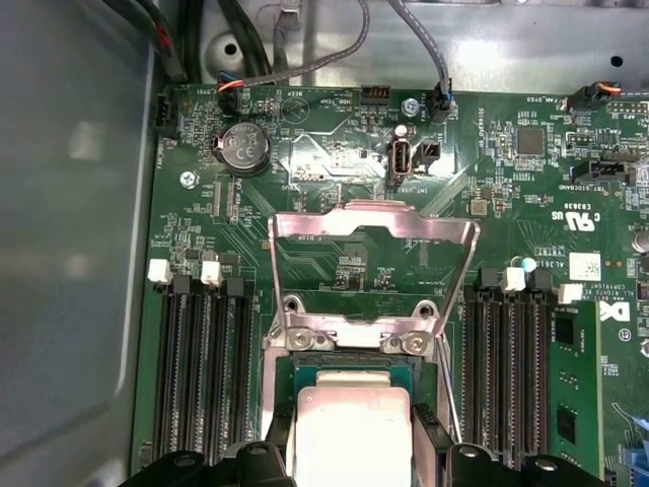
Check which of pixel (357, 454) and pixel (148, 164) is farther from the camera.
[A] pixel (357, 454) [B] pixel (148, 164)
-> [B]
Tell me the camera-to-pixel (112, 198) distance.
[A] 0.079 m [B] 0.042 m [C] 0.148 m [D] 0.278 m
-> [C]
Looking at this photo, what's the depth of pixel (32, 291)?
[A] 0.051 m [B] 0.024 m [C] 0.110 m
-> [C]
